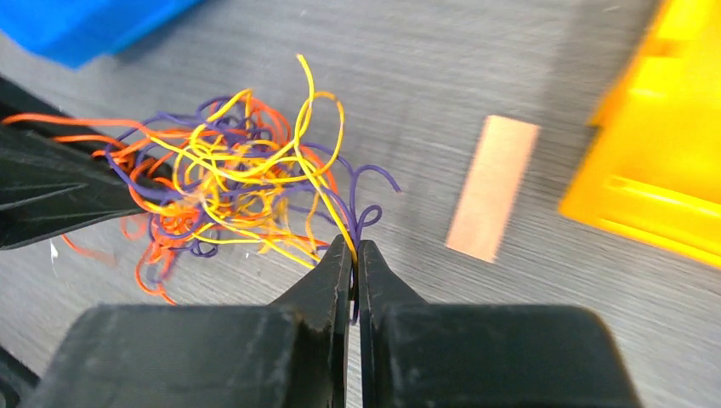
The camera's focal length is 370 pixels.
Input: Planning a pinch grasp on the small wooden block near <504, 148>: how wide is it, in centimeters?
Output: 2.6 centimeters
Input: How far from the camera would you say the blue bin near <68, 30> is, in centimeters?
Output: 25.2 centimeters
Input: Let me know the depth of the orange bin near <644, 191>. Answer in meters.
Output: 0.144 meters
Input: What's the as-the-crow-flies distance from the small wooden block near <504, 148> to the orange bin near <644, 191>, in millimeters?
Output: 66 millimeters
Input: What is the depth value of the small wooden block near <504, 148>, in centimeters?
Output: 19.3 centimeters
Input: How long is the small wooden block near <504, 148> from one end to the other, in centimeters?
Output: 7.5 centimeters
